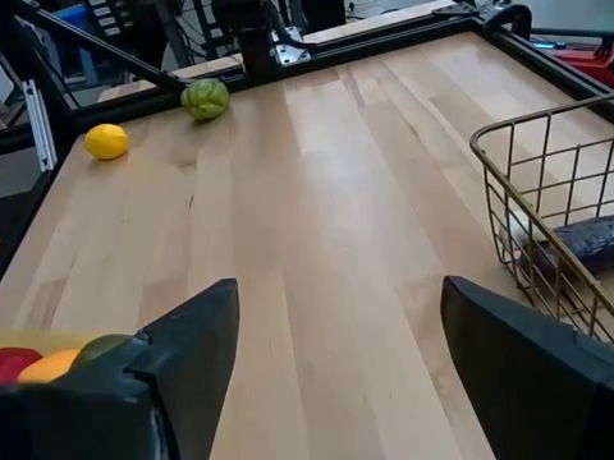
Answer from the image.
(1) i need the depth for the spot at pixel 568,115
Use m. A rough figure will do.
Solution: 0.49 metres.
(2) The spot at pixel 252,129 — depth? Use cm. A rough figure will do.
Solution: 61 centimetres.
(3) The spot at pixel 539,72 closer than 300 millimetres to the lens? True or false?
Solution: False.
